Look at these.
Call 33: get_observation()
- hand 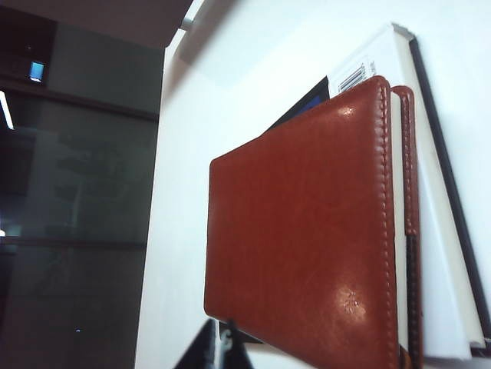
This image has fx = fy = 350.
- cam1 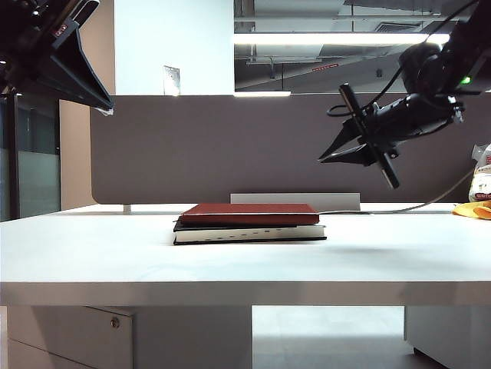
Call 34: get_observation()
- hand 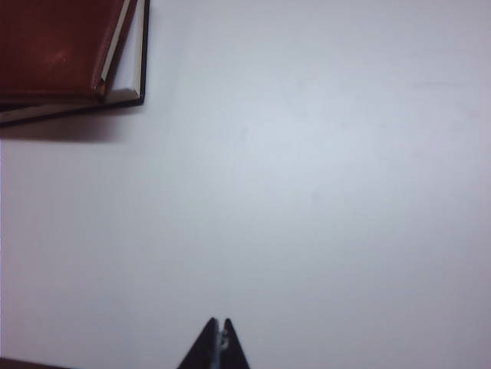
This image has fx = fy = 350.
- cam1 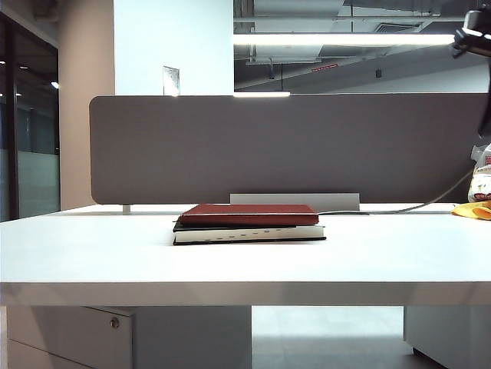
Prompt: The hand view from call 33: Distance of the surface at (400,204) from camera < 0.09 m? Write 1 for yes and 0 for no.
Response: 0

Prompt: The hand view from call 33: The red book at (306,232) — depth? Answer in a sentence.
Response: From the look of it, the red book at (306,232) is 0.20 m from the camera.

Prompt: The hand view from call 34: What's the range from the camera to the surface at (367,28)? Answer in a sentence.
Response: The distance from the camera to the surface at (367,28) is 0.31 m.

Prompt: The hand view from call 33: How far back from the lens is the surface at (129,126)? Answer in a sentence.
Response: The surface at (129,126) appears at a camera distance of 2.98 m.

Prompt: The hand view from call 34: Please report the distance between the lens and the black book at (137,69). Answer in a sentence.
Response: The image puts the black book at (137,69) at a depth of 0.32 m.

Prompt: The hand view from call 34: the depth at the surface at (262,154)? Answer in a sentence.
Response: The camera sees the surface at (262,154) at a depth of 0.28 m.

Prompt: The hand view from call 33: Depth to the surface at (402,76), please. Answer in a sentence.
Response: The depth of the surface at (402,76) is 0.18 m.

